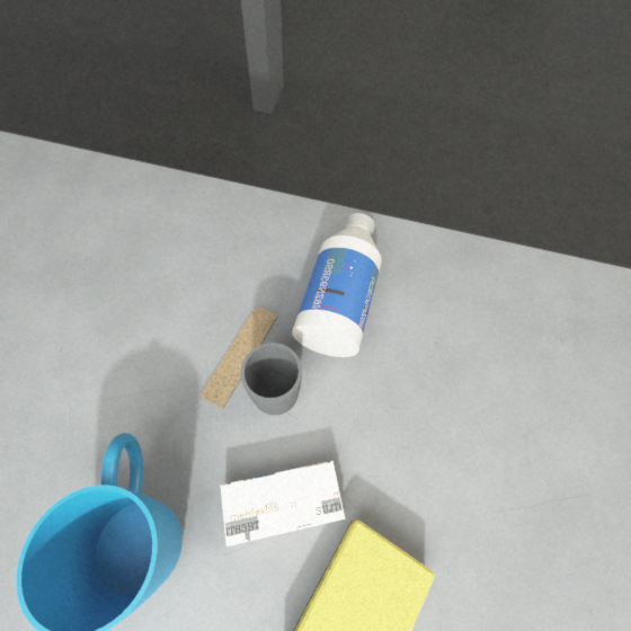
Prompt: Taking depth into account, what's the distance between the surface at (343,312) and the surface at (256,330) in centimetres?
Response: 9.6 centimeters

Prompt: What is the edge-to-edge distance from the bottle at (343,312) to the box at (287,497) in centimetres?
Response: 9.3 centimeters

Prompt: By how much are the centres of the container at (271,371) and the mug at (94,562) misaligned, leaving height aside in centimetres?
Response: 15.7 centimeters

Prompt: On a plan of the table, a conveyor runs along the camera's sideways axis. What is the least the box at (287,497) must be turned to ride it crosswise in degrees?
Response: 74 deg

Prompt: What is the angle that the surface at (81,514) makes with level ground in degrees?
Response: 86 deg

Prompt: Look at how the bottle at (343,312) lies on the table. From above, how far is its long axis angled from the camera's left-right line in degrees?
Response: 74 deg

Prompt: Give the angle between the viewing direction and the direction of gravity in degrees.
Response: 26 deg

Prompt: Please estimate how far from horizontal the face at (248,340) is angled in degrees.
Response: 0 deg

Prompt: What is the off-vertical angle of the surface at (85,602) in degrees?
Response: 5 deg

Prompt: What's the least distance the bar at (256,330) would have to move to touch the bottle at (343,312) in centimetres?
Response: 2.9 centimeters

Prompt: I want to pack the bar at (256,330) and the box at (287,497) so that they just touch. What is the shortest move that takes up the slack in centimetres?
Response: 6.3 centimeters

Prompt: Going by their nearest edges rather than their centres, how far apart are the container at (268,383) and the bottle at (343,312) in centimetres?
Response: 2.5 centimeters

